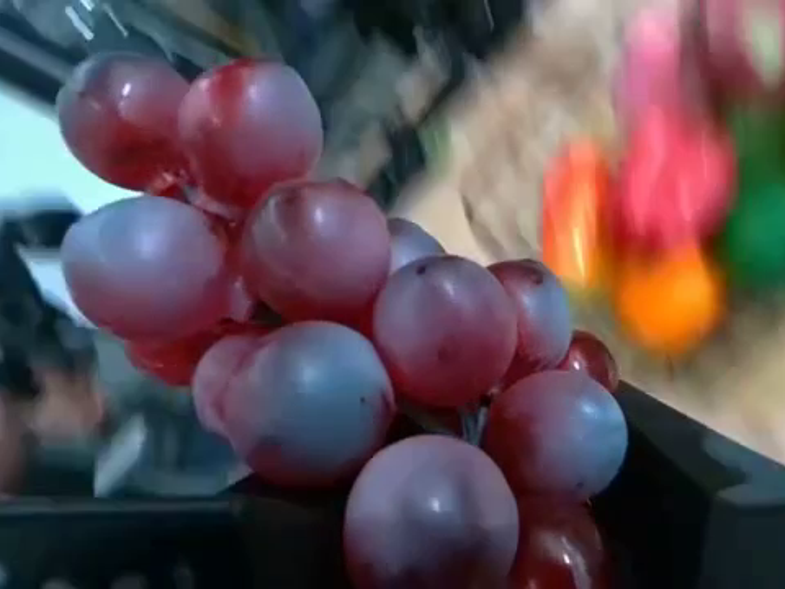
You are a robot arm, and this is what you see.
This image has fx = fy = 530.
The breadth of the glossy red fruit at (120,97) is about 0.8 inches.
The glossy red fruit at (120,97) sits 3.2 inches from the camera.
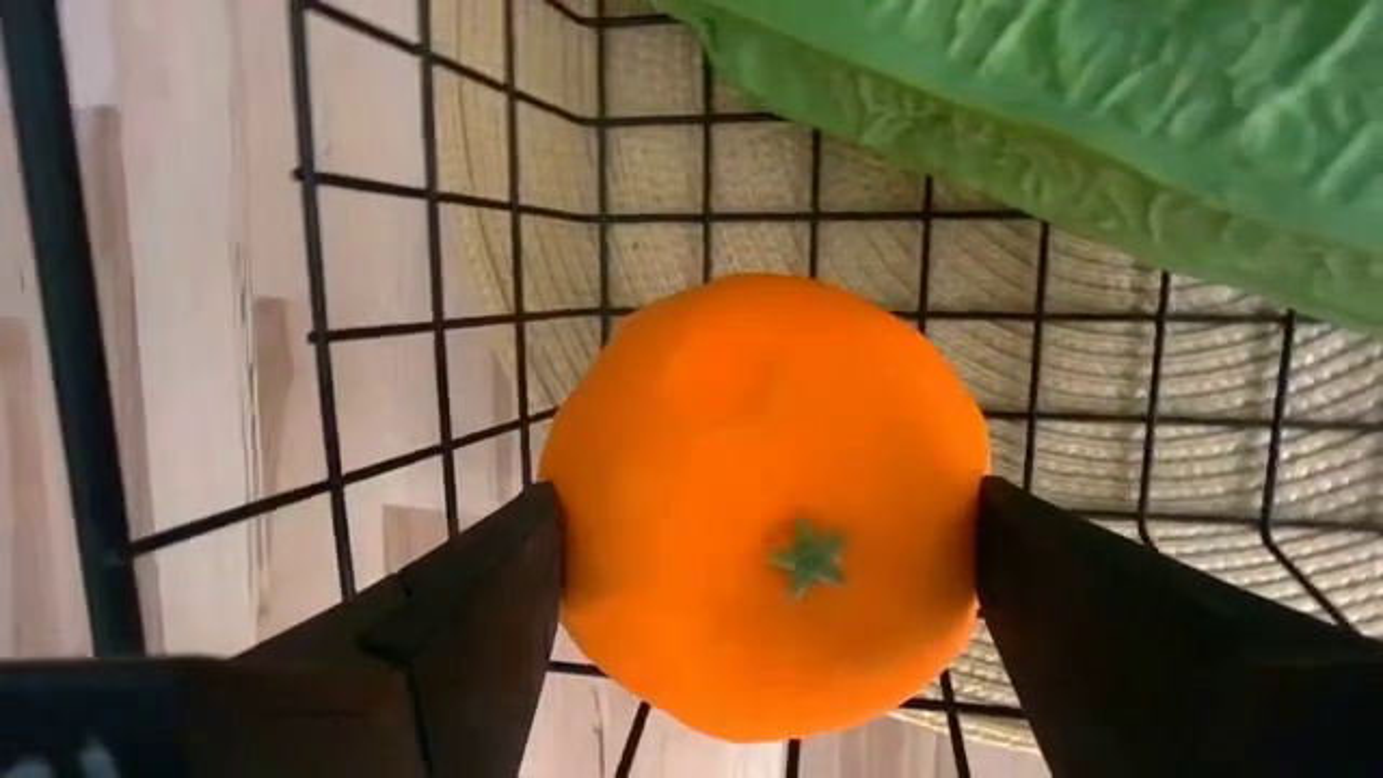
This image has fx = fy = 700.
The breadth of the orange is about 2.3 inches.
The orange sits 3.7 inches from the camera.
